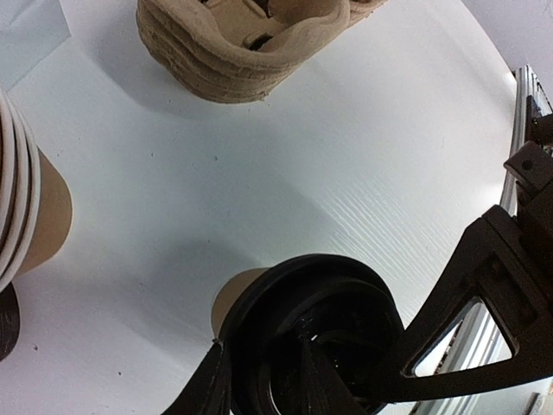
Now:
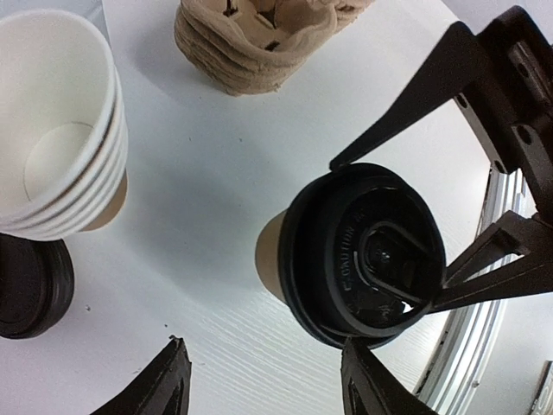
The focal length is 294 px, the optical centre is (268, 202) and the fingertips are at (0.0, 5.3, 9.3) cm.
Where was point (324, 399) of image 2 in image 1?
out of view
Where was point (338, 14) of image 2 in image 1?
[351, 5]
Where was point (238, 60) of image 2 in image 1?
[207, 61]
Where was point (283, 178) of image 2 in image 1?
[265, 208]
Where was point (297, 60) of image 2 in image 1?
[290, 64]
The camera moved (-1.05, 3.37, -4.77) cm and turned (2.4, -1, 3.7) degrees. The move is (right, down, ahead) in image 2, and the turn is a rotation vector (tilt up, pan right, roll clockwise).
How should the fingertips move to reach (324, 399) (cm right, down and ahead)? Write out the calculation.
Same point in image 1: out of view, so can't triangulate
Estimated depth: about 23.0 cm
Right of the camera: about 5.3 cm
Down from the camera: about 18.4 cm
From the fingertips = (right, down, depth) - fingertips = (5.3, 18.4, 23.0) - (0.0, 5.3, 9.3) = (5.3, 13.1, 13.7) cm
Would the fingertips close on that exact spot? no
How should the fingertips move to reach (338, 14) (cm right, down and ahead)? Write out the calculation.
Same point in image 1: (351, 5)
Lens distortion: too large to triangulate
Estimated depth: about 22.2 cm
Right of the camera: about 6.3 cm
Down from the camera: about -16.9 cm
From the fingertips = (right, down, depth) - fingertips = (6.3, -16.9, 22.2) - (0.0, 5.3, 9.3) = (6.3, -22.2, 12.9) cm
Would the fingertips close on that exact spot? no
